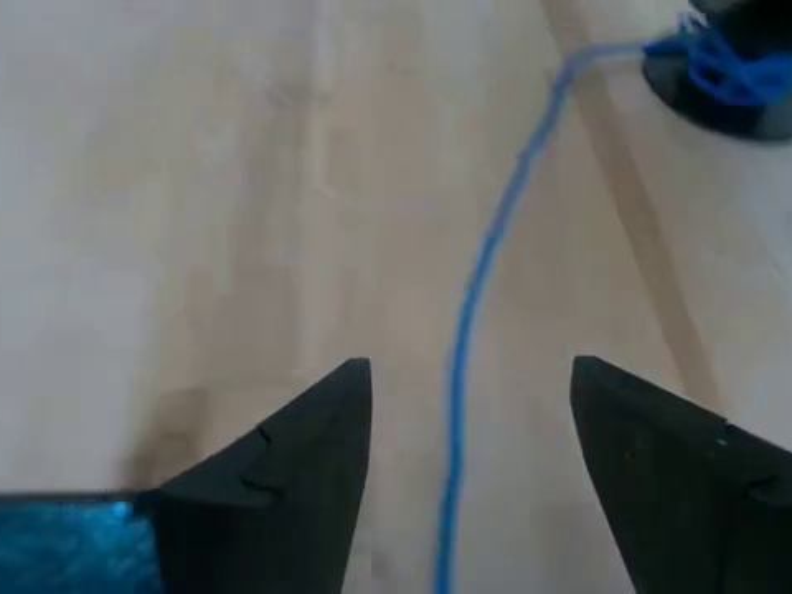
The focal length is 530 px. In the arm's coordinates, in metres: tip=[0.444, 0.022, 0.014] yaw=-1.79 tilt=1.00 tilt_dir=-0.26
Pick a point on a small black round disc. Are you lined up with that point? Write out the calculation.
Small black round disc: pixel (777, 122)
Spot straight below the gripper: (464, 418)
Error right in the picture ≈ 0.119 m
Error up in the picture ≈ 0.115 m
Picture right, in the arm's axes = (cos(yaw), sin(yaw)) = (cos(-1.79), sin(-1.79)) = (-0.217, -0.976)
Picture up, in the arm's axes = (-sin(yaw), cos(yaw)) = (0.976, -0.217)
Move = error right · picture right + error up · picture up = 0.119 · (-0.217, -0.976) + 0.115 · (0.976, -0.217) = (0.086, -0.141) m
New position = tip + move = (0.444, 0.022) + (0.086, -0.141) = (0.530, -0.119) m
Length of the move = √(0.086² + (-0.141)²) = 0.165 m
Lined up (within 0.02 m)? 0.165 ≥ 0.02, so no
